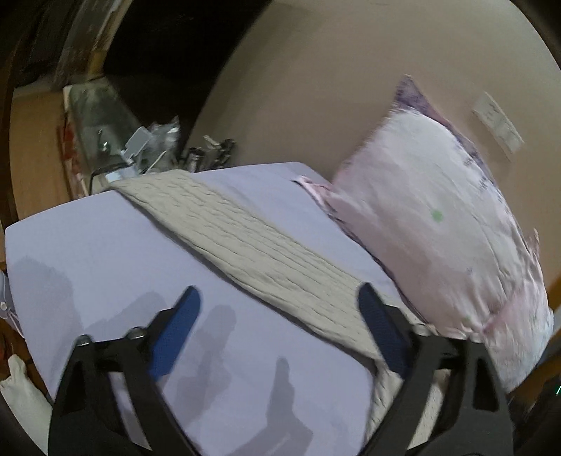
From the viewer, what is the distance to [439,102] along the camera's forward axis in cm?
34.5

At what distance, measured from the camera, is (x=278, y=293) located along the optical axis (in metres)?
0.187

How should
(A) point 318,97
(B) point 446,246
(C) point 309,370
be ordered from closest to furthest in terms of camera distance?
(C) point 309,370
(B) point 446,246
(A) point 318,97

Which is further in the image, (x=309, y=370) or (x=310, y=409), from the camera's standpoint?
(x=309, y=370)

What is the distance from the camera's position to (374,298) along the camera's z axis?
0.089m

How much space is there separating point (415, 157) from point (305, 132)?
0.995 feet

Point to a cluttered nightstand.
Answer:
(147, 147)

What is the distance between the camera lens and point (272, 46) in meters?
0.462

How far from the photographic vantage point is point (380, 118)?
1.411 feet

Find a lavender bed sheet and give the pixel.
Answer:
(88, 253)

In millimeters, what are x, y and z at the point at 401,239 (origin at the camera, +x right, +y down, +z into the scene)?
(200, 15, 314)

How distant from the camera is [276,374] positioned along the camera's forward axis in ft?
0.442

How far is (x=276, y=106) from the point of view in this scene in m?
0.534

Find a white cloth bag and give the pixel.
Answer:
(18, 386)

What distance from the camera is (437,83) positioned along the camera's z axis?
0.327m

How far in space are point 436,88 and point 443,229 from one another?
0.359m

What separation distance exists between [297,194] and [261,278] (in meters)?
0.205

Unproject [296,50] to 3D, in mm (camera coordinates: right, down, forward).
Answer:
(48, -491, 444)

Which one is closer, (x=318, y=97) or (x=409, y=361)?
(x=409, y=361)

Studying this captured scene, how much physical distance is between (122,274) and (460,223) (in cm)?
45.5
